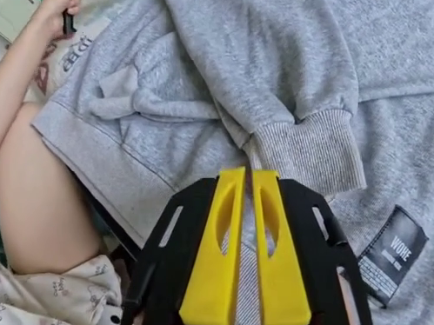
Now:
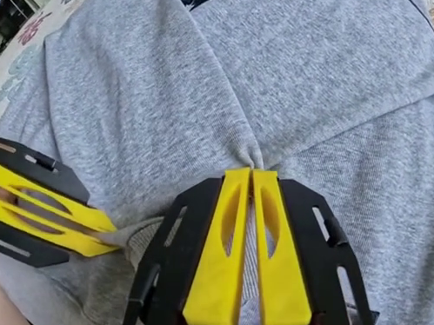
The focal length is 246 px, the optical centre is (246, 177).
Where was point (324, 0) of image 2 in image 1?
[420, 1]
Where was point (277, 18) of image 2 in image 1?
[383, 5]
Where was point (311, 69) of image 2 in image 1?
[406, 47]
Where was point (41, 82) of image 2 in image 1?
[154, 7]
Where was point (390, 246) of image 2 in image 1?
out of view
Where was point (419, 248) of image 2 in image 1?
out of view
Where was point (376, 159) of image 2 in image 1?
out of view
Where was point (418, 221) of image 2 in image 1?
out of view
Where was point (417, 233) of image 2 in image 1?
out of view
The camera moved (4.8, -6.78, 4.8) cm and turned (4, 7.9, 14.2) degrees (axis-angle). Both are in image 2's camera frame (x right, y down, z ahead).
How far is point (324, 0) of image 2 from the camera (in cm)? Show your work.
Match in image 1: (420, 1)
Lens distortion: too large to triangulate
Depth by eye ≈ 21.2 cm
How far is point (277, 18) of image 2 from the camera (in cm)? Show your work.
Match in image 1: (383, 5)
Lens distortion: too large to triangulate
Depth by eye ≈ 21.3 cm
